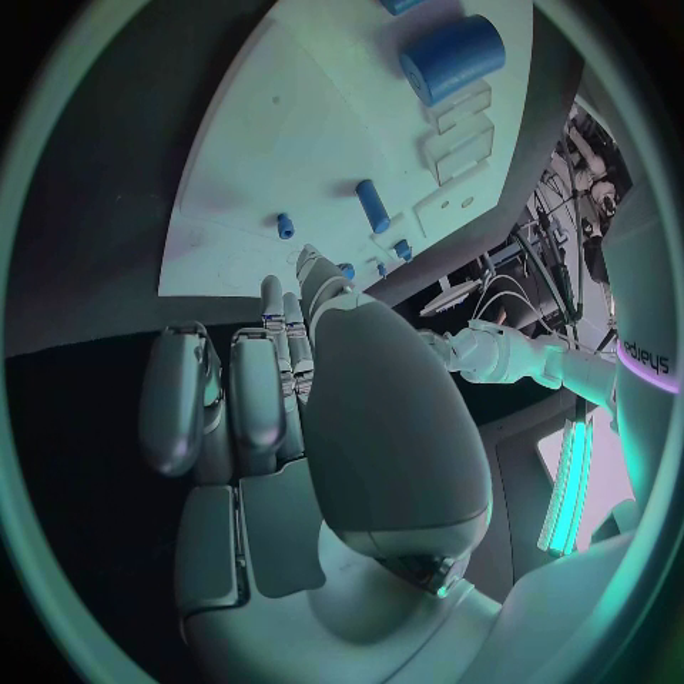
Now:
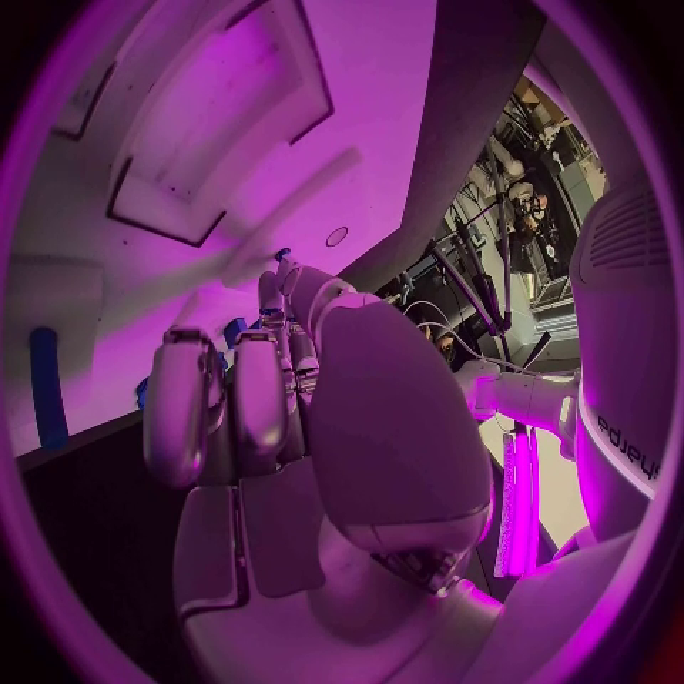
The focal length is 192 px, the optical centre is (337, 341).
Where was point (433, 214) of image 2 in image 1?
[518, 198]
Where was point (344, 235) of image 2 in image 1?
[469, 203]
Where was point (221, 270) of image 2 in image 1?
[418, 203]
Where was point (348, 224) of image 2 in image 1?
[473, 197]
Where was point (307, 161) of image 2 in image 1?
[469, 164]
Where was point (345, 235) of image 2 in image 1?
[469, 203]
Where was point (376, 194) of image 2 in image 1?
[488, 182]
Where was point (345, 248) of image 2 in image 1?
[466, 212]
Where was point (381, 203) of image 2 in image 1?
[489, 187]
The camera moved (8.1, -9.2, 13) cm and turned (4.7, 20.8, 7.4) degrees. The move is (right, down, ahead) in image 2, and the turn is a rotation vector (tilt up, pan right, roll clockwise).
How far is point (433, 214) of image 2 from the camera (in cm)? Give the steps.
In image 1: (518, 198)
Lens distortion: too large to triangulate
Estimated depth ≈ 27.8 cm
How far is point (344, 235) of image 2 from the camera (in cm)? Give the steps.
In image 1: (469, 203)
Lens distortion: too large to triangulate
Estimated depth ≈ 16.8 cm
